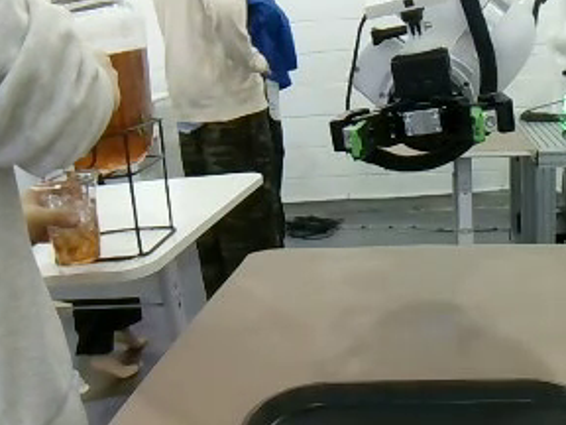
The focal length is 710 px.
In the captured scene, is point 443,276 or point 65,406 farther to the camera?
point 443,276

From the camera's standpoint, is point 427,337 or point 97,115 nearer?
point 97,115

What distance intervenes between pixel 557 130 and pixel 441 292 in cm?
208.8

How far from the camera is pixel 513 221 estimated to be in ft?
9.911

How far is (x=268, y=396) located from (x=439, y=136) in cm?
26.1

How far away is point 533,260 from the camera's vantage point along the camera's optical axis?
0.828m

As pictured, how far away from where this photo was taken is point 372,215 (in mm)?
4185

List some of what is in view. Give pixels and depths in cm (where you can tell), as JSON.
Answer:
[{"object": "dispenser", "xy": [114, 71]}, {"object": "cup", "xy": [75, 217], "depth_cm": 95.5}]

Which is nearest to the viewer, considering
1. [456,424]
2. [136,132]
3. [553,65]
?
[456,424]

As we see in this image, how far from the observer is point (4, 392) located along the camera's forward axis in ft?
1.763

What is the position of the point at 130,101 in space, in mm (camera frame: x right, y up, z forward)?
(-211, 154, 955)

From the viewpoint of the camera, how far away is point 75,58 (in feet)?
1.728

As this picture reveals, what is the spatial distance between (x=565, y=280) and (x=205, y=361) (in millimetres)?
415

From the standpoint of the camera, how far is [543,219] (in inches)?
99.70

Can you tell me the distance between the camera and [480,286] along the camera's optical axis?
770mm

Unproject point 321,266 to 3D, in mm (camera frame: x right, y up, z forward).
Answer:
(46, -66, 876)

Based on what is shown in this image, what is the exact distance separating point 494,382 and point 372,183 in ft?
12.116

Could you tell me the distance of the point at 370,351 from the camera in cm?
63.8
